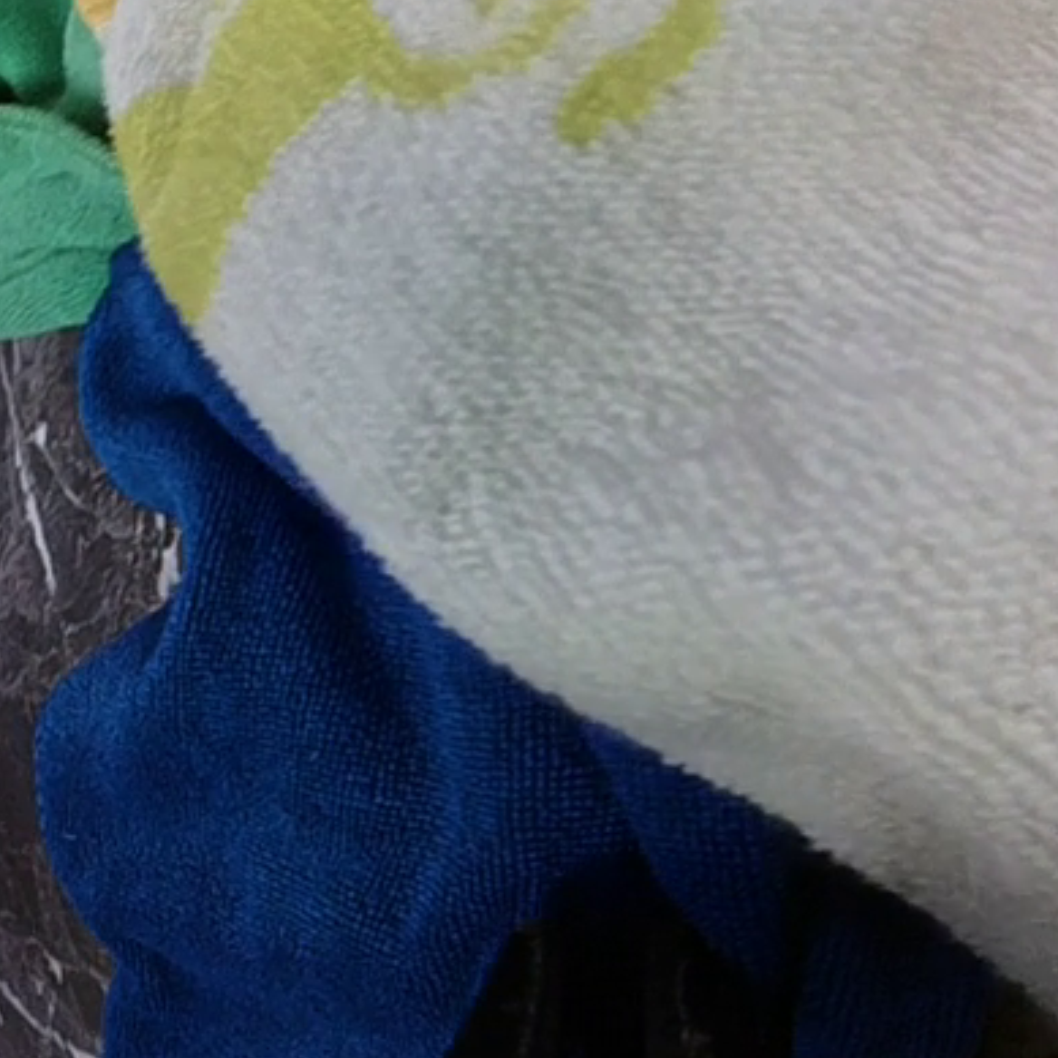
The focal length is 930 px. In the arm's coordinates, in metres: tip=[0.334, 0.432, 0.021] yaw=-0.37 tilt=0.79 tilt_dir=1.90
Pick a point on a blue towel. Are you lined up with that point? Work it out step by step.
Blue towel: pixel (311, 811)
Where the gripper would land if lowered straight down: (606, 959)
Error right in the image: about -0.038 m
Error up in the image: about 0.013 m
Image right, in the arm's axes = (cos(yaw), sin(yaw)) = (cos(-0.37), sin(-0.37)) = (0.932, -0.362)
Image up, in the arm's axes = (-sin(yaw), cos(yaw)) = (0.362, 0.932)
Move = error right * image right + error up * image up = -0.038 * (0.932, -0.362) + 0.013 * (0.362, 0.932) = (-0.031, 0.026) m
Goal = tip + move = (0.334, 0.432) + (-0.031, 0.026) = (0.303, 0.458) m
Length of the move = sqrt((-0.031)^2 + 0.026^2) = 0.040 m
Lined up (within 0.02 m)? 0.040 >= 0.02, so no
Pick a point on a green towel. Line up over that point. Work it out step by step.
Green towel: pixel (4, 118)
Where the gripper would land if lowered straight down: (606, 959)
Error right in the image: about -0.127 m
Error up in the image: about 0.135 m
Image right, in the arm's axes = (cos(yaw), sin(yaw)) = (cos(-0.37), sin(-0.37)) = (0.932, -0.362)
Image up, in the arm's axes = (-sin(yaw), cos(yaw)) = (0.362, 0.932)
Move = error right * image right + error up * image up = -0.127 * (0.932, -0.362) + 0.135 * (0.362, 0.932) = (-0.069, 0.172) m
Goal = tip + move = (0.334, 0.432) + (-0.069, 0.172) = (0.265, 0.604) m
Length of the move = sqrt((-0.069)^2 + 0.172^2) = 0.185 m
Lined up before the move (within 0.02 m)? 0.185 >= 0.02, so no
